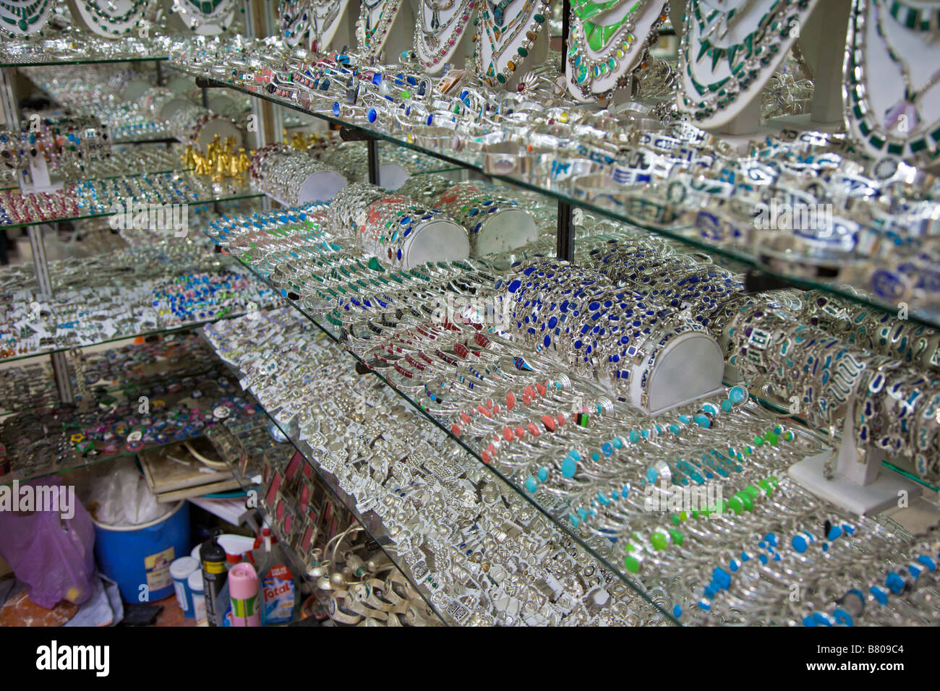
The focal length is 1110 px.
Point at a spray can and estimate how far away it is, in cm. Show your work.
Position in the image: (212, 574)
Edge pixels: (212, 625), (215, 530)
Span in pixels = √((215 − 212)² + (625 − 530)²) = 95 px
Physical span ≈ 24.0 cm
Distance from the camera = focal length × physical span ÷ span in pixels = 1110 × 24.0 ÷ 95 = 280.4 cm
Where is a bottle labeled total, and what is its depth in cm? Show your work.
Position in the image: (275, 584)
Edge pixels: (267, 528), (282, 624)
Span in pixels = √((282 − 267)² + (624 − 528)²) = 97 px
Physical span ≈ 24.6 cm
Distance from the camera = focal length × physical span ÷ span in pixels = 1110 × 24.6 ÷ 97 = 281.5 cm
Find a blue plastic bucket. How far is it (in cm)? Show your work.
Position in the image: (143, 554)
Edge pixels: (110, 578), (188, 519)
Span in pixels = √((188 − 110)² + (578 − 519)²) = 98 px
Physical span ≈ 26.6 cm
Distance from the camera = focal length × physical span ÷ span in pixels = 1110 × 26.6 ÷ 98 = 301.3 cm
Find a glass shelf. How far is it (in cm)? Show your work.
Position in the image: (480, 460)
Edge pixels: (236, 258), (680, 622)
Span in pixels = √((680 − 236)² + (622 − 258)²) = 574 px
Physical span ≈ 95.3 cm
Distance from the camera = focal length × physical span ÷ span in pixels = 1110 × 95.3 ÷ 574 = 184.3 cm
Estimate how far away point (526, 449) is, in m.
1.949
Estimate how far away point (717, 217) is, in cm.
162.1
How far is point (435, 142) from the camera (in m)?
1.999
